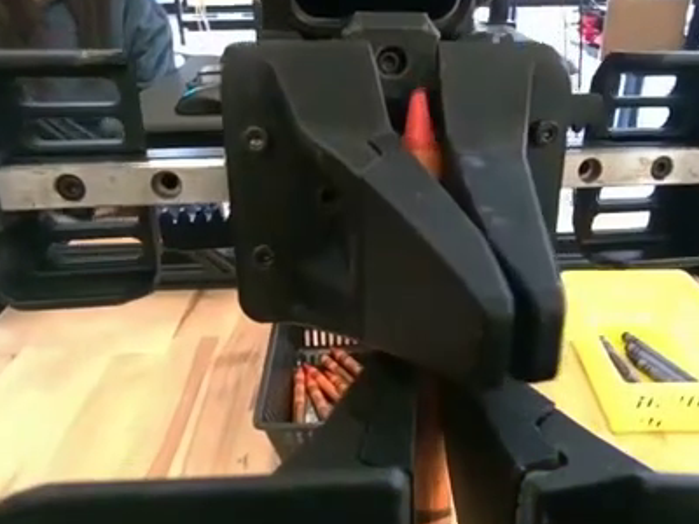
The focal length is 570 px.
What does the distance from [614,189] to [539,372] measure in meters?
0.109

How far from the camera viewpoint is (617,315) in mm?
503

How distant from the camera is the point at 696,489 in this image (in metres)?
0.033

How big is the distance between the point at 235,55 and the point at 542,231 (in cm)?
6.7

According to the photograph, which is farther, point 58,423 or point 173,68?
point 173,68

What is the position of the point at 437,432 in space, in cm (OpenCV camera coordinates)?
(1.5, 2.8, 9.1)

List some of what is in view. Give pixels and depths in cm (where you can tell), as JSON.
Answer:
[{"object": "crayon", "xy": [416, 121]}, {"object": "person", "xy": [44, 13], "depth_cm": 110.7}]

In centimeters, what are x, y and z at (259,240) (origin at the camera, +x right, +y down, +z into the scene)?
(-1.8, -0.5, 11.9)

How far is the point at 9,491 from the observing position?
0.389 metres

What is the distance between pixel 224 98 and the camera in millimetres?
110

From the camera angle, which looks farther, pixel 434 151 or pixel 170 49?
pixel 170 49

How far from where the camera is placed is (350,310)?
0.098m

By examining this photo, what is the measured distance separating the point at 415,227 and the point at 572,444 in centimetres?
3.3

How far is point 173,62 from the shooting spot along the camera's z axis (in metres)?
1.287

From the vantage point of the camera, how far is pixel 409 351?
0.080 m

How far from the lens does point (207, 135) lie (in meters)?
0.940

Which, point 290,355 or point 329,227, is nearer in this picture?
point 329,227
